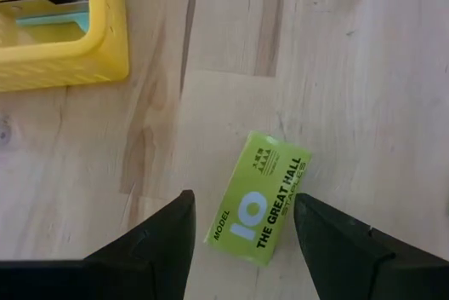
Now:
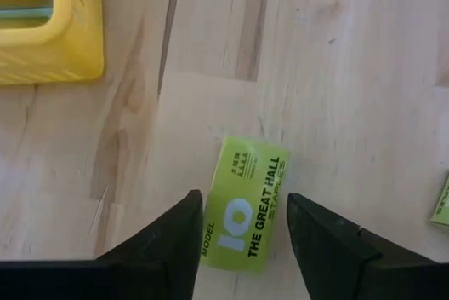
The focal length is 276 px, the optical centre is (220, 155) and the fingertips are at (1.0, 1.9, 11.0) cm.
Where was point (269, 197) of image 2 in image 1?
[285, 194]
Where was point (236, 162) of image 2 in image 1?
[259, 157]
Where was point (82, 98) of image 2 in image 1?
[110, 98]
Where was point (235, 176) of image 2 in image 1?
[256, 170]
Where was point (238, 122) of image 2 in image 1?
[257, 117]
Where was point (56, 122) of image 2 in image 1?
[87, 121]
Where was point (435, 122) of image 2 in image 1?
out of view
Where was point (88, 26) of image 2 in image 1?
[116, 34]
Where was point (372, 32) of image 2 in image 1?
[391, 22]
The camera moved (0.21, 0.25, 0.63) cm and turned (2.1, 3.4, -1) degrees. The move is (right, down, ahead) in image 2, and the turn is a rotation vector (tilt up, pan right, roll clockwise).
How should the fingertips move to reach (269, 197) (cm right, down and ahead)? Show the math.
Same point in image 1: (285, 194)
Lens distortion: small
Corrected for the turn = (285, 194) rotated by (-2.1, -3.4, 1) degrees = (267, 205)
Parallax in y = 205 − 197 = 8 px, too small to triangulate
Depth ≈ 11.2 cm
Right of the camera = (x − centre x) × depth / focal length = (269 − 220) × 11.2 / 276 = 2.0 cm
Down from the camera = (y − centre y) × depth / focal length = (197 − 155) × 11.2 / 276 = 1.7 cm
From the fingertips = (right, down, depth) − fingertips = (2.0, 1.7, 11.2) − (1.0, 1.9, 11.0) = (1.0, -0.2, 0.2) cm
Is that point where the fingertips would close? yes
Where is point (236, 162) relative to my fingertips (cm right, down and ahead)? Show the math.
Same point in image 1: (259, 157)
Lens distortion: small
Corrected for the turn = (259, 157) rotated by (-2.1, -3.4, 1) degrees = (242, 168)
Parallax in x = 242 − 236 = 6 px, too small to triangulate
Depth ≈ 11.2 cm
Right of the camera = (x − centre x) × depth / focal length = (236 − 220) × 11.2 / 276 = 0.6 cm
Down from the camera = (y − centre y) × depth / focal length = (162 − 155) × 11.2 / 276 = 0.3 cm
From the fingertips = (right, down, depth) − fingertips = (0.6, 0.3, 11.2) − (1.0, 1.9, 11.0) = (-0.4, -1.6, 0.2) cm
Is that point where the fingertips would close? maybe
